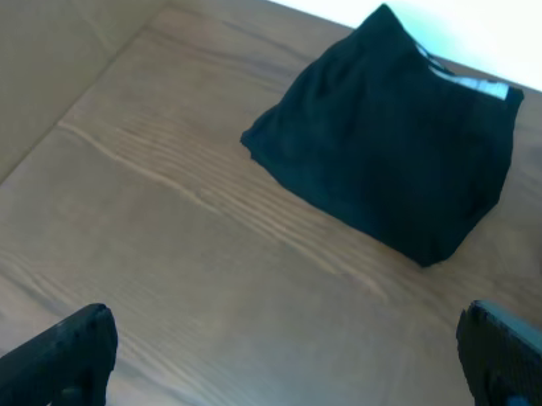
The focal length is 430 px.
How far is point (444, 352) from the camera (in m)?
0.439
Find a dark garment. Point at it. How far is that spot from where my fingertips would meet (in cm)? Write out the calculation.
Where the fingertips would meet: pixel (284, 326), depth ≈ 9.5 cm
Dark garment: pixel (381, 139), depth ≈ 52.6 cm
Forward = object depth − fingertip depth = 52.6 − 9.5 = 43.1 cm
Right of the fingertips ≈ 11.4 cm
Down from the fingertips ≈ -7.6 cm
Total distance = √(forward² + right² + down²) = √(43.1² + 11.4² + (-7.6)²) = 45.2 cm
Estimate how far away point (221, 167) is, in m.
0.562
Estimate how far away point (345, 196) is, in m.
0.494
